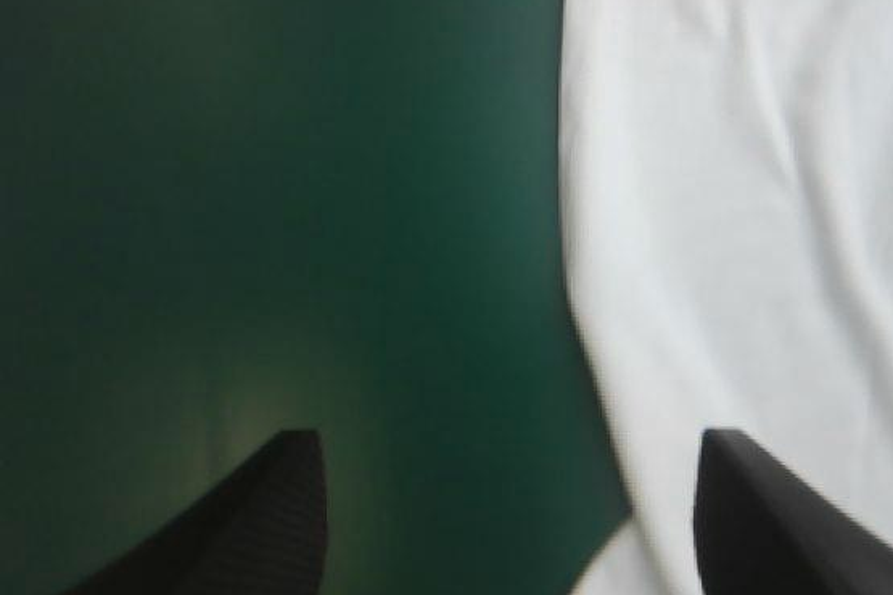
Question: What about the cloth at <795, 105>, within 10 cm of the jaw tips?
Answer: No.

